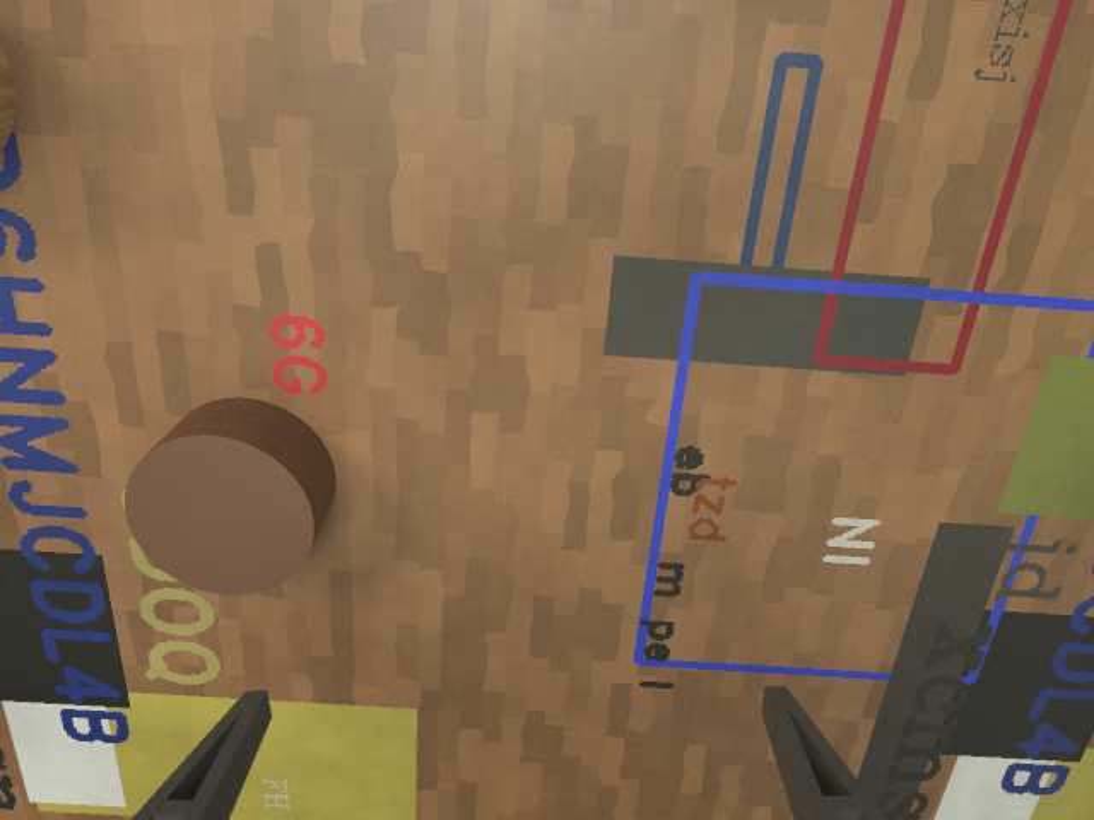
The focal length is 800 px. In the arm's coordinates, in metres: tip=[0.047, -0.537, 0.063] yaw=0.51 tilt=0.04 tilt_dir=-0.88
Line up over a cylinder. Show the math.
Cylinder: at (231, 496)
Going straight down, the gripper lands at: (529, 430)
Error right in the image ≈ -0.089 m
Error up in the image ≈ -0.008 m
Image right, in the arm's axes = (cos(yaw), sin(yaw)) = (cos(0.51), sin(0.51)) = (0.873, 0.488)
Image up, in the arm's axes = (-sin(yaw), cos(yaw)) = (-0.488, 0.873)
Move = error right × image right + error up × image up = -0.089 × (0.873, 0.488) + (-0.008) × (-0.488, 0.873) = (-0.074, -0.050) m
Goal = tip + move = (0.047, -0.537) + (-0.074, -0.050) = (-0.027, -0.587) m
Distance to move = √((-0.074)² + (-0.050)²) = 0.089 m
Lined up to begin with (within 0.02 m)? 0.089 ≥ 0.02, so no
